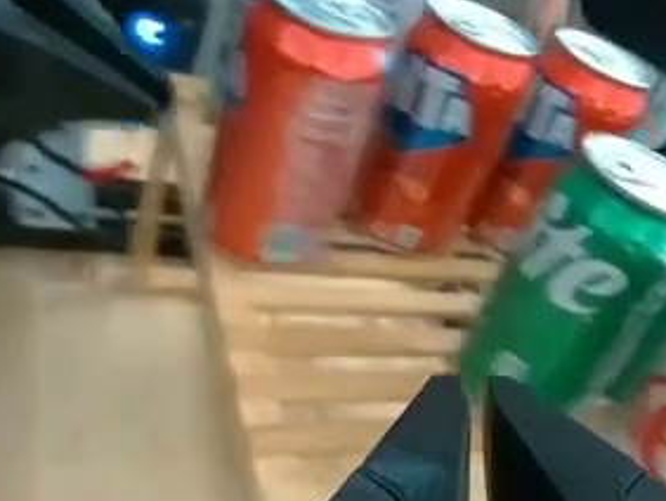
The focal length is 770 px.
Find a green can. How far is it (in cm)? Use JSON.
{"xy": [624, 216], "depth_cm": 27.4}
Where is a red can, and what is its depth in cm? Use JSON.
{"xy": [310, 69], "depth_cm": 30.8}
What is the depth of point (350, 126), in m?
0.330
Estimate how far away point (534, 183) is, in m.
0.411
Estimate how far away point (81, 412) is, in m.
0.462
